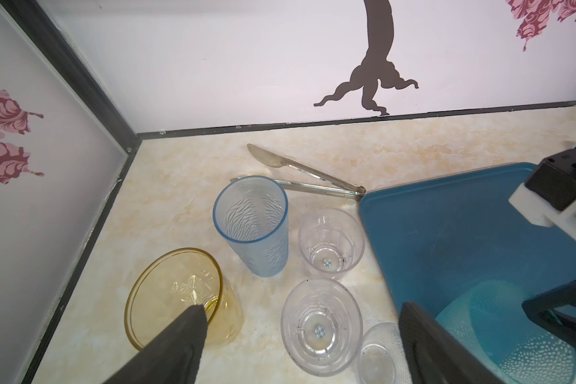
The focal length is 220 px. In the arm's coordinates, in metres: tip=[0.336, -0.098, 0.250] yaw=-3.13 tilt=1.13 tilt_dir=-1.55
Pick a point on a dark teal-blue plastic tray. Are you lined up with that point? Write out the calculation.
Dark teal-blue plastic tray: pixel (450, 237)
Going straight down, the gripper lands at: (304, 358)
Error right in the image ≈ 0.238 m
Error up in the image ≈ 0.147 m
Image right, in the arm's axes = (cos(yaw), sin(yaw)) = (cos(-3.13), sin(-3.13)) = (-1.000, -0.012)
Image up, in the arm's axes = (-sin(yaw), cos(yaw)) = (0.012, -1.000)
Move = error right · image right + error up · image up = 0.238 · (-1.000, -0.012) + 0.147 · (0.012, -1.000) = (-0.236, -0.150) m
New position = tip + move = (0.336, -0.098) + (-0.236, -0.150) = (0.100, -0.248) m
Length of the move = √((-0.236)² + (-0.150)²) = 0.280 m
Lined up (within 0.02 m)? 0.280 ≥ 0.02, so no
